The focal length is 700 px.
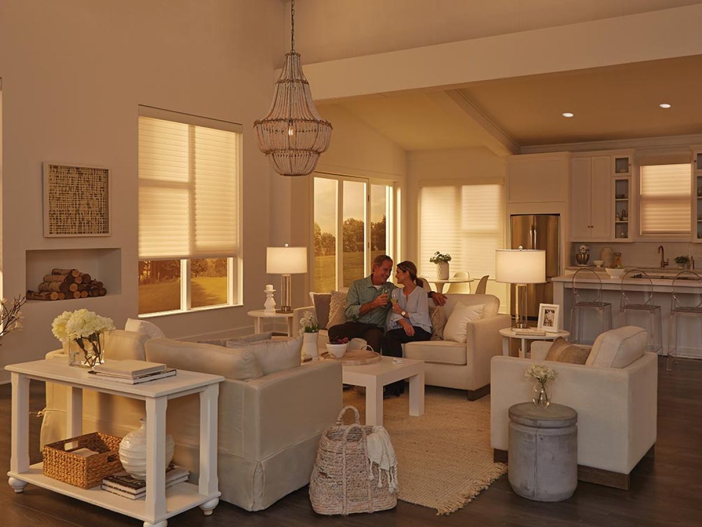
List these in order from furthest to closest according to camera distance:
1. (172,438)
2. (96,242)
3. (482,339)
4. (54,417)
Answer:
1. (96,242)
2. (482,339)
3. (54,417)
4. (172,438)

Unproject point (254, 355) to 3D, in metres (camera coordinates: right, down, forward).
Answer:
(-0.47, 0.45, 3.46)

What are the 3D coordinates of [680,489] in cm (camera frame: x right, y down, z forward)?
(170, 117, 352)

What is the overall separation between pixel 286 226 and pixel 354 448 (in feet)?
19.2

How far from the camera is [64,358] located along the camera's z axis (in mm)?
4034

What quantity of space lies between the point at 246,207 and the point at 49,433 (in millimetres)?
4794

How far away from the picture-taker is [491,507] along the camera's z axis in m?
3.36

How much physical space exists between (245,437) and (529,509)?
1.41 meters

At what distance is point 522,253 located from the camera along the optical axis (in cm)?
543

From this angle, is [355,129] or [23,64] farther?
[355,129]

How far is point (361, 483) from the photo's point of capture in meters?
3.33

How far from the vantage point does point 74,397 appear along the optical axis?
3945mm

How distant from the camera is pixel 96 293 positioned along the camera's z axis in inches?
281

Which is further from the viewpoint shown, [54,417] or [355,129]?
[355,129]

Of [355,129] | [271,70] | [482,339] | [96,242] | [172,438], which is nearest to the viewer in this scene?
[172,438]

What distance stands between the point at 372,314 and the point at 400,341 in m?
0.34

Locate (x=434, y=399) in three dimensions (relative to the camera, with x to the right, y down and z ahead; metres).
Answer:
(0.68, 1.10, 5.61)

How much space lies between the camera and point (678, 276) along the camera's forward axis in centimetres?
730

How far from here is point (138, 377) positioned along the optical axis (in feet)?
10.6

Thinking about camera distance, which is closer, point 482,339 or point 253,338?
point 253,338

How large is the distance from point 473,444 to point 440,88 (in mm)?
4417

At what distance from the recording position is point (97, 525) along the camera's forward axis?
3.24 metres

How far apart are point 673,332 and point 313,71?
5.09 metres
